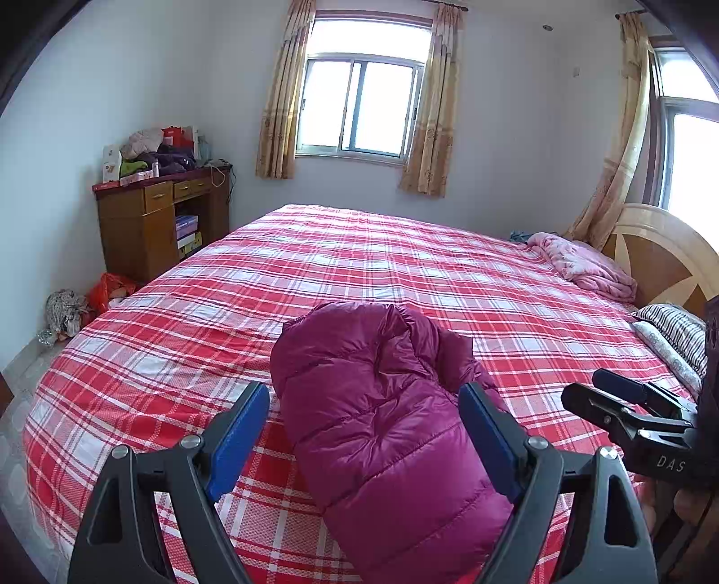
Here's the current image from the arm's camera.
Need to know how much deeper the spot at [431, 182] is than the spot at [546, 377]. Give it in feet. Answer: about 5.1 feet
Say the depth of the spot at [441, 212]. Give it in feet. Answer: about 7.1 feet
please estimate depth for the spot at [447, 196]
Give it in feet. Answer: about 6.9 feet
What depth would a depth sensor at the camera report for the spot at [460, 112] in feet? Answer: about 5.7 feet
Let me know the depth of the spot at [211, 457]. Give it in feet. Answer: about 0.2 feet
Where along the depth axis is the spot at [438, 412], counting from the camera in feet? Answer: about 0.8 feet
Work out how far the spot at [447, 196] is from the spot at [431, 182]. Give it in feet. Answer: about 0.7 feet
